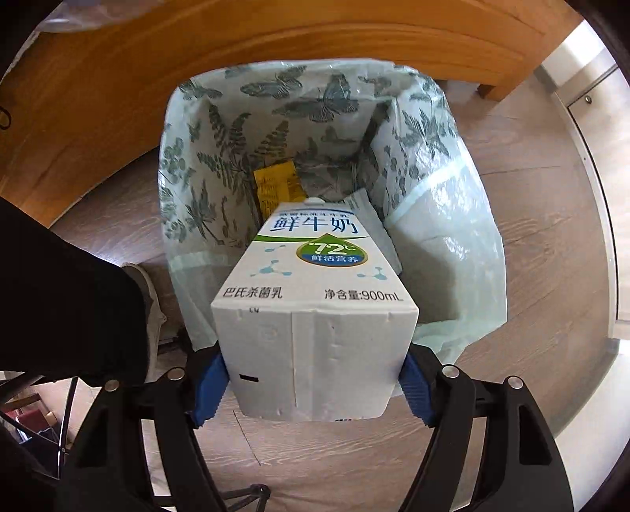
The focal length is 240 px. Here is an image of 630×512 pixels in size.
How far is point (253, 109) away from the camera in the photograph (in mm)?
194

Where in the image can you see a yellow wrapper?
[275, 184]

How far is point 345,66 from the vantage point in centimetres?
14.5

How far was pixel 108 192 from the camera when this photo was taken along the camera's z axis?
35.9 centimetres

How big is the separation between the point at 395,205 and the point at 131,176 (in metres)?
0.47

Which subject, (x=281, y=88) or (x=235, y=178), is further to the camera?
(x=235, y=178)

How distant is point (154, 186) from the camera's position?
1.183ft

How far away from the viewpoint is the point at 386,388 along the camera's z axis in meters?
0.09

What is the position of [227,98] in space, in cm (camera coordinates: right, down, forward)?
(-7.6, -14.5, 17.1)

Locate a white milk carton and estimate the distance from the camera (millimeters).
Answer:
(315, 275), 99 millimeters

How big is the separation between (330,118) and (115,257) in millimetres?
447

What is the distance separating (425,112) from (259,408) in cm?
21.8

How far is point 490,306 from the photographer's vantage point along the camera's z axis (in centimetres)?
12.2

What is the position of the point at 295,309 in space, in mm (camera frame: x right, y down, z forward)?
(-6, 16, 78)

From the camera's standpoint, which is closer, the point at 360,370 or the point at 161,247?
the point at 360,370

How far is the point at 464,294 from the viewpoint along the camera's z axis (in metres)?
0.15

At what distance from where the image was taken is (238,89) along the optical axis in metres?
0.16

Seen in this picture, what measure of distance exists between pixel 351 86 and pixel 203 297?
0.21m

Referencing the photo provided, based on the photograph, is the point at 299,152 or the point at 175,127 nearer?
the point at 175,127
